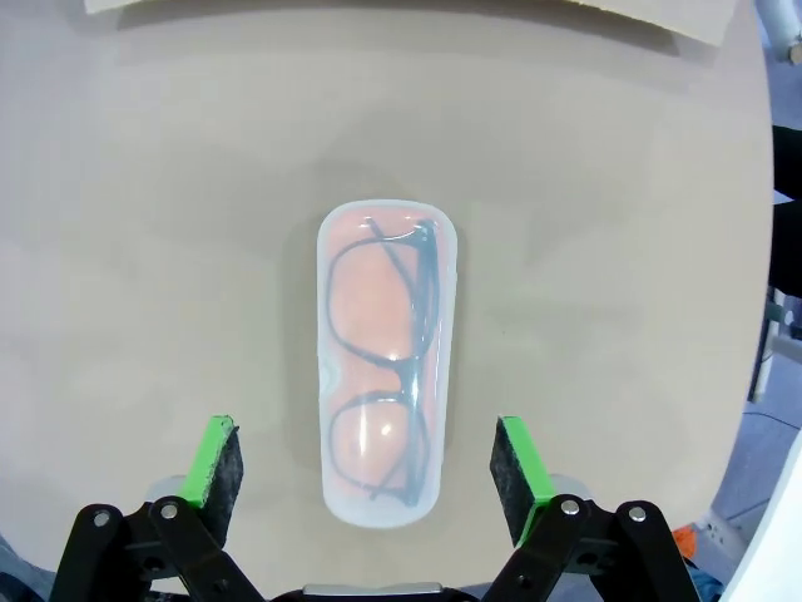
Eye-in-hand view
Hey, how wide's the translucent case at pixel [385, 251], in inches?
Best guess: 2.6 in.
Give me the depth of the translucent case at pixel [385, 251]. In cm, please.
Depth: 21.2 cm.
